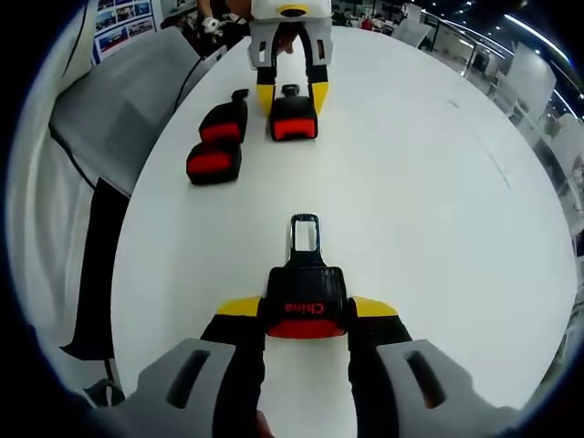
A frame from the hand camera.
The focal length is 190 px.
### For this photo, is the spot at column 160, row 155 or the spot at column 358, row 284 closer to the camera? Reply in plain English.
From the camera's viewpoint, the closer of the spot at column 160, row 155 and the spot at column 358, row 284 is the spot at column 358, row 284.

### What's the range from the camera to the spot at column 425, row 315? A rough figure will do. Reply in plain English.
The spot at column 425, row 315 lies at roughly 115 millimetres from the camera.

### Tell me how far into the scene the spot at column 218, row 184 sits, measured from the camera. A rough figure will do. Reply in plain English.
The depth of the spot at column 218, row 184 is 177 millimetres.

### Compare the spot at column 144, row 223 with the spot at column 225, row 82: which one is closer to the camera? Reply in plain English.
Between the spot at column 144, row 223 and the spot at column 225, row 82, the one closer to the camera is the spot at column 144, row 223.

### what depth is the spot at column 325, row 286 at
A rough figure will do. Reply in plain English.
The image puts the spot at column 325, row 286 at a depth of 112 millimetres.

